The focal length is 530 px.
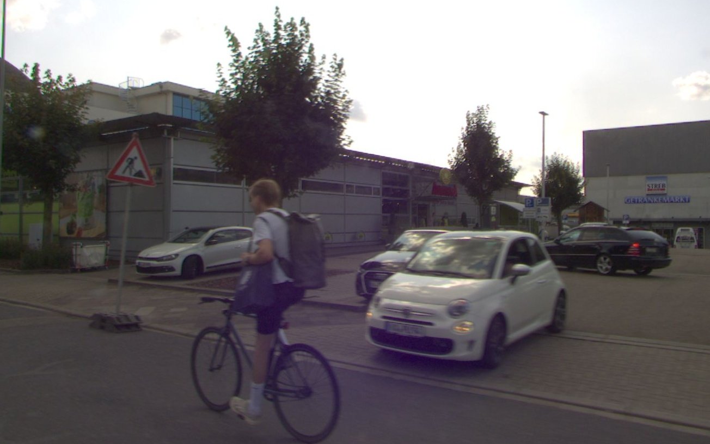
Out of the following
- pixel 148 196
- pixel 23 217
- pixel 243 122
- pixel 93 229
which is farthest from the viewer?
pixel 23 217

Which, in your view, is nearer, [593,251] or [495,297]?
[495,297]

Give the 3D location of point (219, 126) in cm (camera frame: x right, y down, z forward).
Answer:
(-351, -239, 1389)

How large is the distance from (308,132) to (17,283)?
27.9ft

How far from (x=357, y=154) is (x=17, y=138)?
15.7 metres

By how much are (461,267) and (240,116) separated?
7.26 m

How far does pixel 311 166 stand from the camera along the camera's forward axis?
45.5ft

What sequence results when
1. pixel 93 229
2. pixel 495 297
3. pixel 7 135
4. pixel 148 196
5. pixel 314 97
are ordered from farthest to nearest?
pixel 93 229, pixel 148 196, pixel 7 135, pixel 314 97, pixel 495 297

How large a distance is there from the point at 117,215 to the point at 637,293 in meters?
19.2

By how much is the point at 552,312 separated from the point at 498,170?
20.2 m

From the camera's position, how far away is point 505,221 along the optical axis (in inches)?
1599

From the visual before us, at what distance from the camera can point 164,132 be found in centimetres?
2027

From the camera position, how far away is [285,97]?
13343 millimetres

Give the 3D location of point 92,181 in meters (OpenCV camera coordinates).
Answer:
(-11.15, -1.68, 23.00)

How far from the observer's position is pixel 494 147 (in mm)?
26946

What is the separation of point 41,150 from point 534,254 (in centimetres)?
1643

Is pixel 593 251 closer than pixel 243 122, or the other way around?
pixel 243 122

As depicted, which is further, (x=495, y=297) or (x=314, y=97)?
(x=314, y=97)

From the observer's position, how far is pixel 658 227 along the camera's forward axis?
2208 inches

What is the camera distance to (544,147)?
77.1 feet

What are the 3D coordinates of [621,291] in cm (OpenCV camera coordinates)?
(589, 146, 1169)

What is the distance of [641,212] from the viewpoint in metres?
56.9

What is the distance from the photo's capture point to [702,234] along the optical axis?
54.0m
